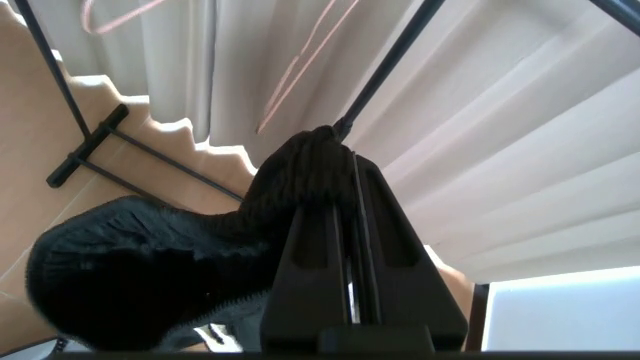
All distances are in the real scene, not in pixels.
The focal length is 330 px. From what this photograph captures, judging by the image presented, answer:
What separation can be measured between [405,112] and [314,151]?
81.3 centimetres

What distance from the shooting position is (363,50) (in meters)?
0.748

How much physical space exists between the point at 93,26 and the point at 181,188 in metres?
0.614

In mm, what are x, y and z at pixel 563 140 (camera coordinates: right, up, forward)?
(552, 90, 728)

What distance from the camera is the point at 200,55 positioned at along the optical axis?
93.8cm

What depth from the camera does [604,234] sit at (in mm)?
926

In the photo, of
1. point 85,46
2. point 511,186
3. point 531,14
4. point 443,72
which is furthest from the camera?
point 85,46

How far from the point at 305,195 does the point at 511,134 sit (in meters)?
0.823

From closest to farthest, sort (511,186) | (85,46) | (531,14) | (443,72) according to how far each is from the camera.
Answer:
(531,14) → (443,72) → (511,186) → (85,46)

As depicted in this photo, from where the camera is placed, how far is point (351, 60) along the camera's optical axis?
790 mm

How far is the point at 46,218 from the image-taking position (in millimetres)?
1099

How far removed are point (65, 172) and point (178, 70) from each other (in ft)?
1.838

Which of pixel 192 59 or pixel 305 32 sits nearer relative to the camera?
pixel 305 32

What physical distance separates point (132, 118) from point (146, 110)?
6.6 cm

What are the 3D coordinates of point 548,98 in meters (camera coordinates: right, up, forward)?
(0.477, 0.170, 0.670)

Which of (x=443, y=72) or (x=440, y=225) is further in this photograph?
(x=440, y=225)

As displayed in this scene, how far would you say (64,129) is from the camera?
4.051ft

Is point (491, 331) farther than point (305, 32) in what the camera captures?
Yes

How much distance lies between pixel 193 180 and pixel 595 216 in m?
1.336

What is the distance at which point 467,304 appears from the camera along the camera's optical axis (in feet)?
4.908

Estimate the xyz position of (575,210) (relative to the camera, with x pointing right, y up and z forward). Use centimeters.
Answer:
(70.9, -8.2, 89.1)

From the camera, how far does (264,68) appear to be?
0.939 metres

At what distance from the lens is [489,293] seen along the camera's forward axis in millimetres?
1450
